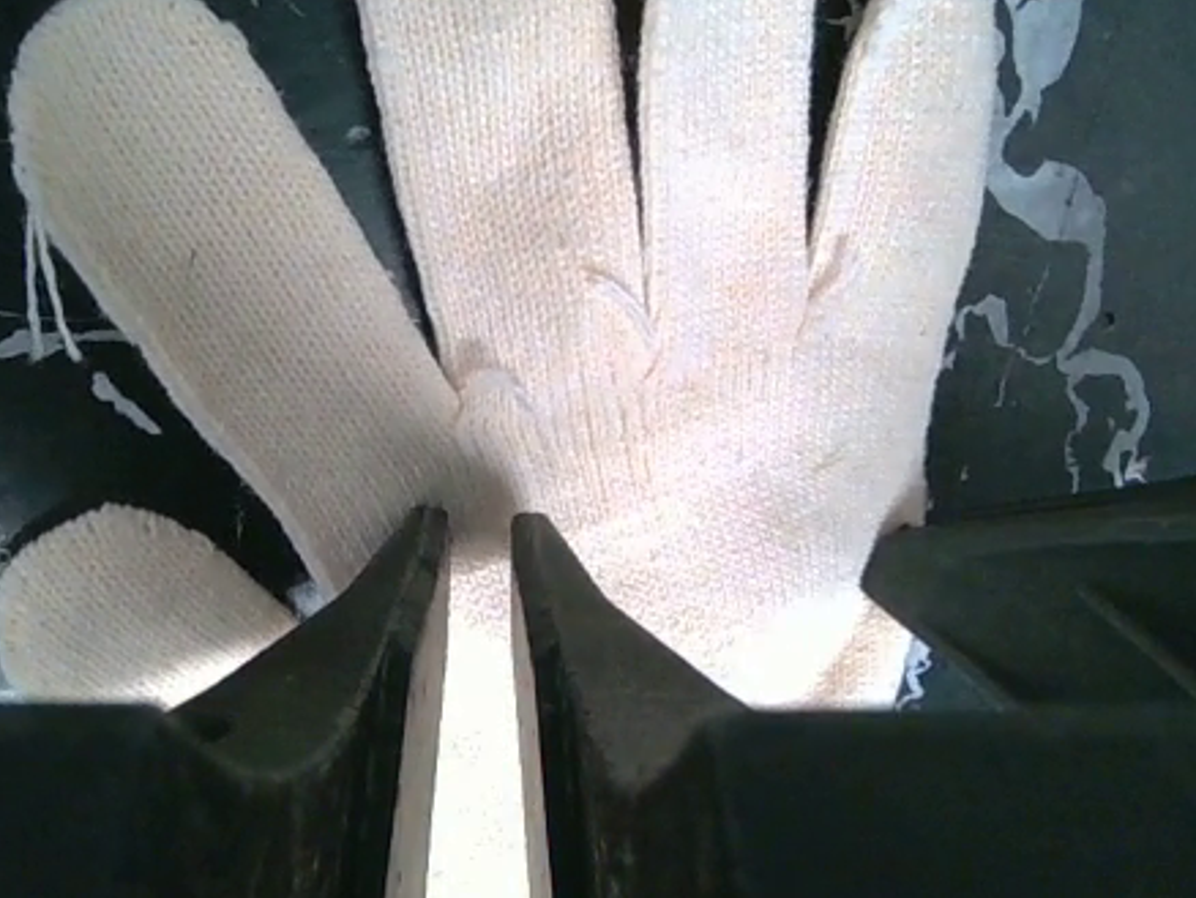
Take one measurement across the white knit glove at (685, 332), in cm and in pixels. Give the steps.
Physical size ≈ 11.0 cm
Endpoints: (284, 527), (977, 192)
Size in the image = √((977 - 284)² + (527 - 192)²) = 770 px
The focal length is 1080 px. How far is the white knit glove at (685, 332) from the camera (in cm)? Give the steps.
Distance = focal length · physical size / size in the image = 1080 · 11.0 / 770 = 15.4 cm
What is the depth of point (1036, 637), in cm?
15.8
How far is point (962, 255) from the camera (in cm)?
16.0
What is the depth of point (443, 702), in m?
0.156
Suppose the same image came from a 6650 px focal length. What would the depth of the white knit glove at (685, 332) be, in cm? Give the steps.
Distance = focal length · physical size / size in the image = 6650 · 11.0 / 770 = 95.0 cm
